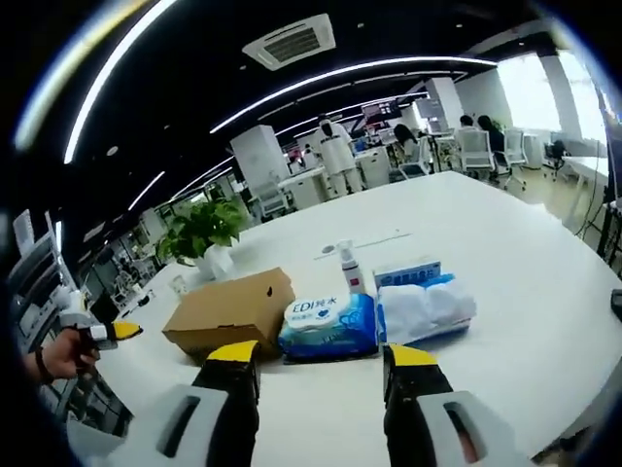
Prompt: Find the distance between the white-and-blue soft package at (426, 306) and the tissue box at (408, 272). I need it in centimeters. Format: JSON
Response: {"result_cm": 9.1}

Prompt: Find the distance between the blue wipes pack at (328, 327) and the small spray bottle at (349, 269). I need it in centimeters. Format: JSON
Response: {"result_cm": 10.9}

Prompt: Find the distance between the point at (483, 284) and the point at (337, 266). I need it in centimeters. Format: JSON
Response: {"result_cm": 34.2}

Prompt: Find the distance between the point at (381, 407) and the point at (330, 135). I need it in centimeters. Format: JSON
Response: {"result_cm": 287.2}

Prompt: Find the distance between the point at (368, 377) and the point at (430, 104). I need it in centimeters. Format: JSON
Response: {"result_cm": 415.6}

Prompt: What depth would a depth sensor at the camera report for the blue wipes pack at (328, 327)? I need it in centimeters. Format: JSON
Response: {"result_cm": 26.5}

Prompt: Who is nearer to the camera, the small spray bottle at (349, 269) or the white-and-blue soft package at (426, 306)? Format: JSON
Response: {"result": "white-and-blue soft package"}

Prompt: Figure out whether the tissue box at (408, 272) or the point at (368, 377) is nearer the camera. Format: JSON
Response: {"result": "point at (368, 377)"}

